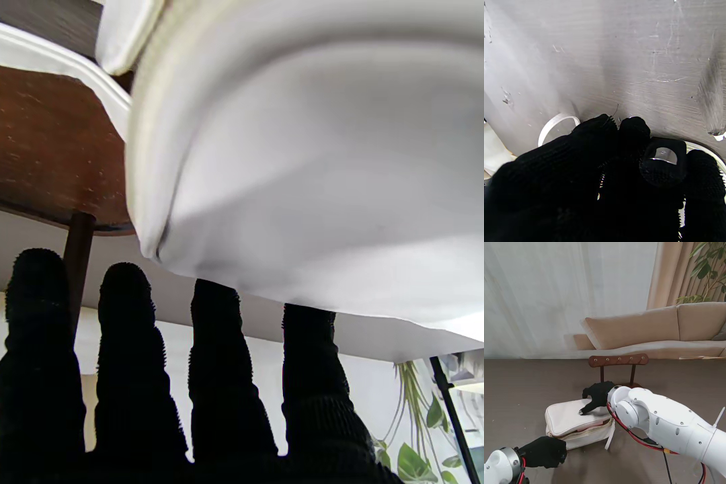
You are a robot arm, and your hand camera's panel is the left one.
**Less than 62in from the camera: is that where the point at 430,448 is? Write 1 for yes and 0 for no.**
1

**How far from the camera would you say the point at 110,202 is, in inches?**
8.4in

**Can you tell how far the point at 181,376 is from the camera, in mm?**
464mm

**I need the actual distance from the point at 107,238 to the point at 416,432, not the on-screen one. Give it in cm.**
91.4cm

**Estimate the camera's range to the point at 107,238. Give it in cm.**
26.9cm

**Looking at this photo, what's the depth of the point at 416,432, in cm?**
89.4cm

